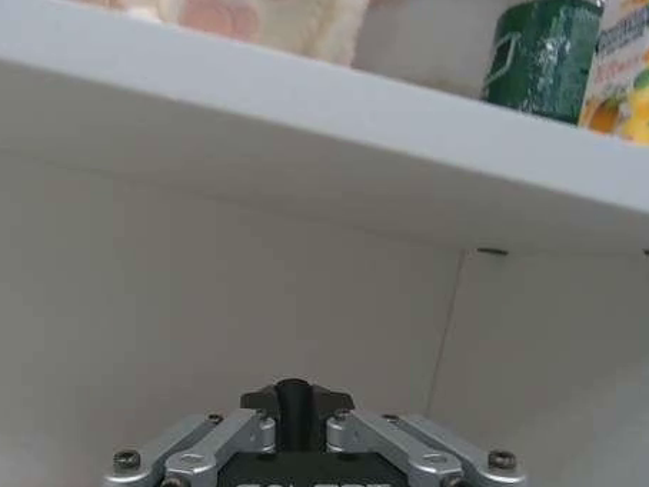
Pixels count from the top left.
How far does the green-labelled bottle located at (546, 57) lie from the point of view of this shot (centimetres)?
around 26.0 cm
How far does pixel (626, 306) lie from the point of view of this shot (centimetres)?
around 24.7 cm
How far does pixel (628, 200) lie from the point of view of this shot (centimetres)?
around 16.0 cm
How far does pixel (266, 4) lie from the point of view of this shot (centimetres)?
around 15.9 cm
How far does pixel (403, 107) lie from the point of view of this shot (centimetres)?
around 14.7 cm
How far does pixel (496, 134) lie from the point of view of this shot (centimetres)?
around 15.2 cm
